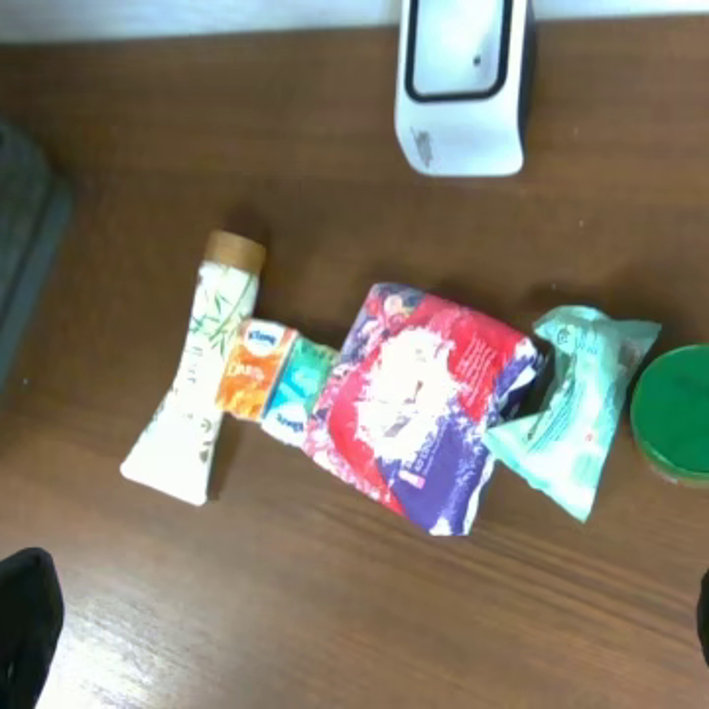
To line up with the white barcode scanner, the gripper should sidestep right.
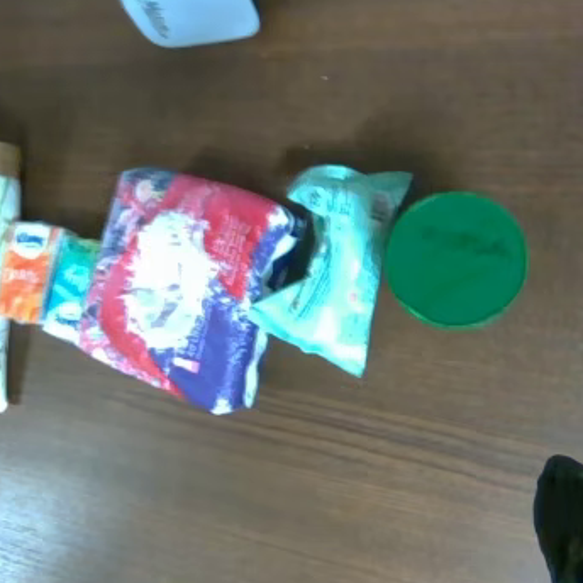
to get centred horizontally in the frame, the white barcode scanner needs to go right.
